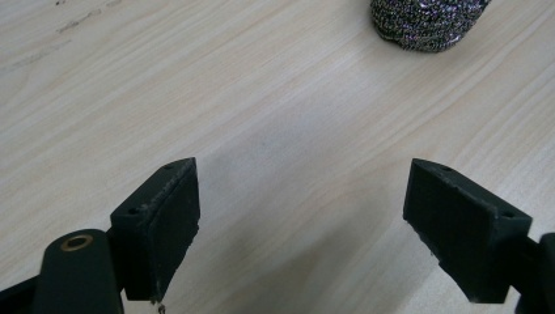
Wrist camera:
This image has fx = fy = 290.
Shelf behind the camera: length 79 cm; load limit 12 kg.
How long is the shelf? 79 cm
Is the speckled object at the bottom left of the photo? No, the speckled object is at the top right, partly cut off by the edge.
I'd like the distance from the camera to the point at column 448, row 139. roughly 0.14 meters
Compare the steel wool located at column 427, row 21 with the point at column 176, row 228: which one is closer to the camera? the point at column 176, row 228
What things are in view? A wood-grain surface, a dark speckled, textured object at the top edge, and two gripper jaws.
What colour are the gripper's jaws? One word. Black
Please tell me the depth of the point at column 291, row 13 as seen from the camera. roughly 0.17 meters
